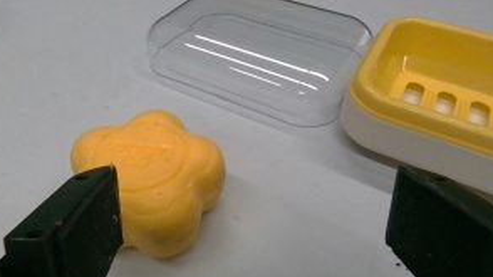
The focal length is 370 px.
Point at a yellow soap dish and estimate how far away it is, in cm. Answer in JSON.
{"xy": [472, 98], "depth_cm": 20.4}
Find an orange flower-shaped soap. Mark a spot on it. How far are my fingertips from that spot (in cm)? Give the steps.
Where the fingertips would meet: pixel (251, 194), depth ≈ 11.2 cm
Orange flower-shaped soap: pixel (153, 177), depth ≈ 13.4 cm
Ahead = object depth - fingertip depth = 13.4 - 11.2 = 2.2 cm
Right of the fingertips ≈ -3.4 cm
Down from the fingertips ≈ -0.5 cm
Straight-line distance = √(ahead² + right² + down²) = √(2.2² + (-3.4)² + (-0.5)²) = 4.1 cm
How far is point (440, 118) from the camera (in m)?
0.15
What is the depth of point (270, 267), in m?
0.15
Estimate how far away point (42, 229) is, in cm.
6.4
